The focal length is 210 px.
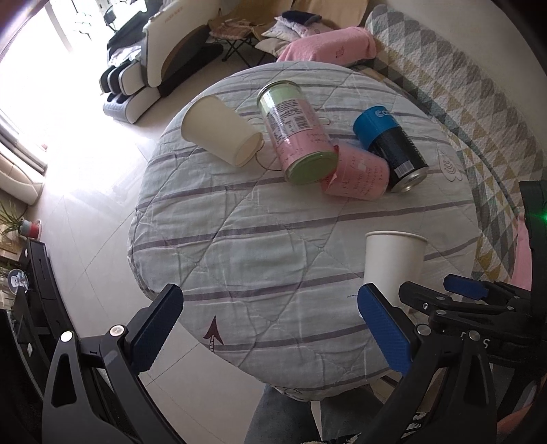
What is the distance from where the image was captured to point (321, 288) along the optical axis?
0.702ft

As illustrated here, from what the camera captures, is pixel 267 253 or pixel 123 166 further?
pixel 123 166

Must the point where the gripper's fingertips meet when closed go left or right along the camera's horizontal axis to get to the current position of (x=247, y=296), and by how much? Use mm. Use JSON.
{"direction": "left", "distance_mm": 22}

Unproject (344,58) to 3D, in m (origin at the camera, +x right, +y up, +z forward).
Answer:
(0.363, 0.800, 0.730)

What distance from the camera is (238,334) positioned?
0.201 meters

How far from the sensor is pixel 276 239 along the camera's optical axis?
232 millimetres

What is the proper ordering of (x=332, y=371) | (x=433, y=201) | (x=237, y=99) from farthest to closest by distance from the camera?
(x=237, y=99) > (x=433, y=201) > (x=332, y=371)

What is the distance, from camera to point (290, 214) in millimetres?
241

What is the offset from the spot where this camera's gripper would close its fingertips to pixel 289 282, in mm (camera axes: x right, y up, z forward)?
(22, -26, 87)

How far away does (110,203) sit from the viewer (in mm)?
1048

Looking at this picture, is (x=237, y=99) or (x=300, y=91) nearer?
(x=300, y=91)

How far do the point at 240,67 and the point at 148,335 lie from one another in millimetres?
1897

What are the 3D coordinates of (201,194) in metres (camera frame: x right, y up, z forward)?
(-0.083, 0.037, 0.250)

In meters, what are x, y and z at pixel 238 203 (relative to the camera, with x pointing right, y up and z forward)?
(-0.036, 0.025, 0.248)

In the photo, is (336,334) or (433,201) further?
(433,201)

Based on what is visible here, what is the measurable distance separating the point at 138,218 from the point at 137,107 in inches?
58.05

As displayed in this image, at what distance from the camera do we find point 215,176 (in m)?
0.258

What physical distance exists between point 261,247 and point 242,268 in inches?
1.19

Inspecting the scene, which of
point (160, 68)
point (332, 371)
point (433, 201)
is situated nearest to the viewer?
point (332, 371)

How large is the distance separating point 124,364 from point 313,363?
0.200 meters

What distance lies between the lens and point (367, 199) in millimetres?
229

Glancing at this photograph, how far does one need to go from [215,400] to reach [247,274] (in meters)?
0.944

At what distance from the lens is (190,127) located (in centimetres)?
22.0

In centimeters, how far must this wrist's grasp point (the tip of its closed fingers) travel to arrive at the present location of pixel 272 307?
9.5

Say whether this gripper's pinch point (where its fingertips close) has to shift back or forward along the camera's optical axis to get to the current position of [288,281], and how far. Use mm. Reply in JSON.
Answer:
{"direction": "forward", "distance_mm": 87}

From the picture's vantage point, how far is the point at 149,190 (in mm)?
255

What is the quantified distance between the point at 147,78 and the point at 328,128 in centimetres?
145.8
